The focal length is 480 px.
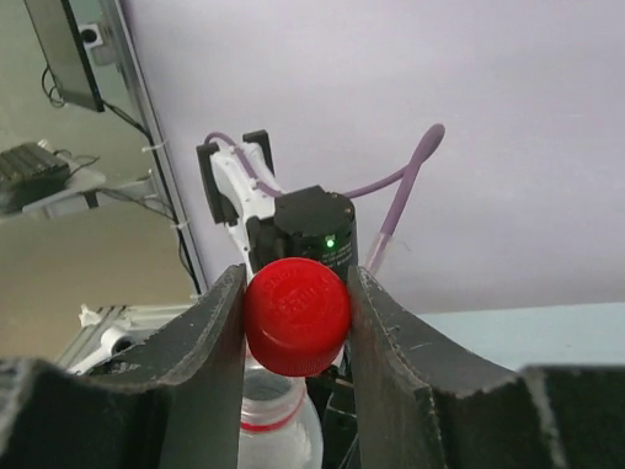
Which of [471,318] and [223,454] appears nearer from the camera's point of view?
[223,454]

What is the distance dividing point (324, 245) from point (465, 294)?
0.699 m

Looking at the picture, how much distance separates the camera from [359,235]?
91.7 cm

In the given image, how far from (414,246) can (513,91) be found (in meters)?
0.320

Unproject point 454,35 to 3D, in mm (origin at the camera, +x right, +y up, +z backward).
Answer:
(218, 306, -730)

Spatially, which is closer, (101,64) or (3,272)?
(101,64)

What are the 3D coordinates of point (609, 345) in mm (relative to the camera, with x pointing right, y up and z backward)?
(469, -175, -767)

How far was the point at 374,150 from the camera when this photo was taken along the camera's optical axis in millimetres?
836

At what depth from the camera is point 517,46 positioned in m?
0.725

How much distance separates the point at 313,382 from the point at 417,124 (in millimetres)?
605

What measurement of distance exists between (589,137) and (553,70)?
12.9 centimetres

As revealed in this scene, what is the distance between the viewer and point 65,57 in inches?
27.65

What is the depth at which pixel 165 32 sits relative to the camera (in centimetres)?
78.6

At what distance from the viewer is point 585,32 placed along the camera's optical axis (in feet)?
2.310

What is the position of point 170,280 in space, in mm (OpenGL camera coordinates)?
(-325, -103, -1097)

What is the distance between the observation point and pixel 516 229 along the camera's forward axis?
868mm

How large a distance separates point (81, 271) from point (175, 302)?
0.260 m

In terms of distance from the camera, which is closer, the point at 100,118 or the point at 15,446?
the point at 15,446

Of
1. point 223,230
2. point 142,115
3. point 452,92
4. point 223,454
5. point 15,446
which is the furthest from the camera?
point 223,230

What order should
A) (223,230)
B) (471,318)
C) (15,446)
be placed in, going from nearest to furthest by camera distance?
(15,446) < (471,318) < (223,230)

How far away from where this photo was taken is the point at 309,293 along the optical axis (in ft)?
0.426

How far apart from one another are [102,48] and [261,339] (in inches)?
31.65

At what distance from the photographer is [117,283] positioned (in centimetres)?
116.2
